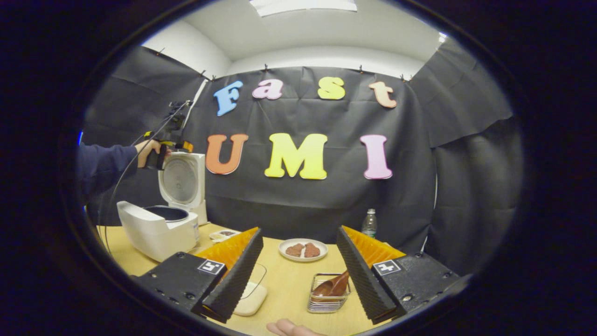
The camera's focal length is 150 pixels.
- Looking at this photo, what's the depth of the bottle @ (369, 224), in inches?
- 20.8 in
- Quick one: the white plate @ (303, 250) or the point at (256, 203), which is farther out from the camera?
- the point at (256, 203)
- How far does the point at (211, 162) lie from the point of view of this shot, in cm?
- 89.7 cm
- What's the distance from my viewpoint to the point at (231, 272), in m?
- 0.065 m
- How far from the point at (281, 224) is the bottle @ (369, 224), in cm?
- 48.2 cm
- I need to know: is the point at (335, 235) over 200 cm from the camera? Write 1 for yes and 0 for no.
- 0
